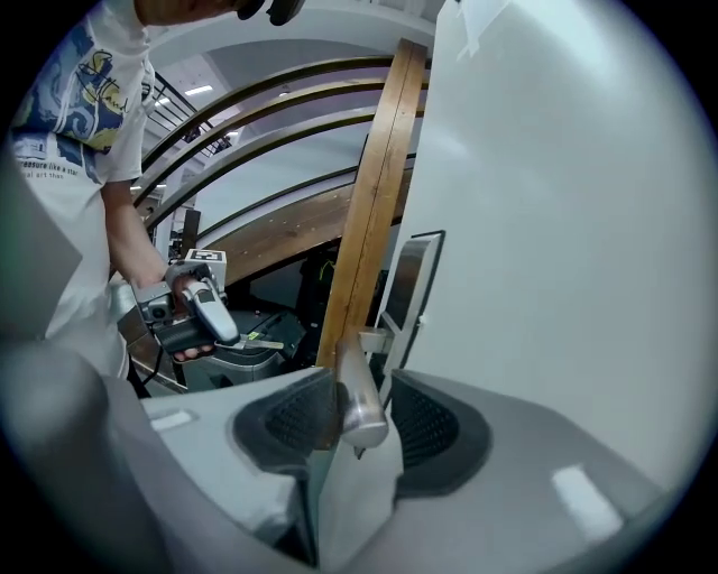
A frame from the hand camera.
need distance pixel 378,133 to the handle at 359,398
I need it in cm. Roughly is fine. 72 cm or so.
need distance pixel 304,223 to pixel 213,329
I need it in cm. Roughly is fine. 58 cm or so.
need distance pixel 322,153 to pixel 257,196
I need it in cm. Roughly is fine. 90 cm or so.
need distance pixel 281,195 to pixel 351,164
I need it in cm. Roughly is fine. 89 cm or so.
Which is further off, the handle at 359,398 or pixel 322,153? I'd go with pixel 322,153.
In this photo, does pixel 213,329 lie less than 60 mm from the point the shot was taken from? no
